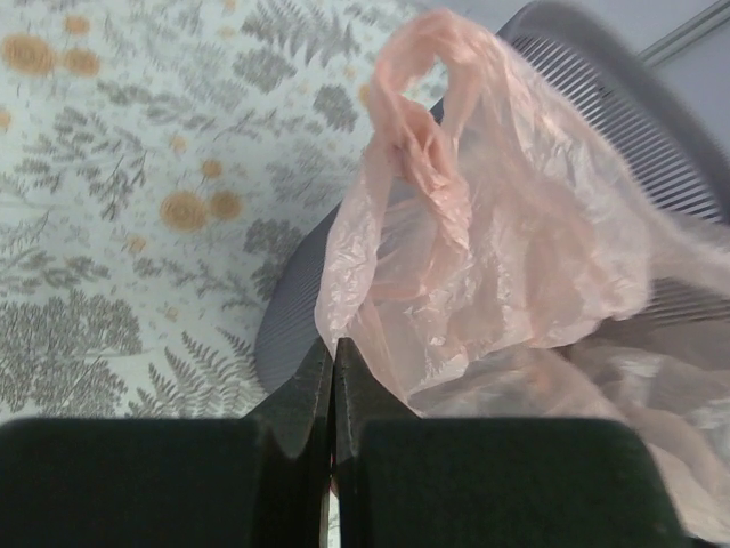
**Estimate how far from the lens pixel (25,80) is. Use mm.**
396

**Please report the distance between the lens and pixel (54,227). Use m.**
0.38

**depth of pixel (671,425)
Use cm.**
27

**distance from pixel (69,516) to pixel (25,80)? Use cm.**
49

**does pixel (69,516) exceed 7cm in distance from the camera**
Nope

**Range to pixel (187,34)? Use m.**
0.49

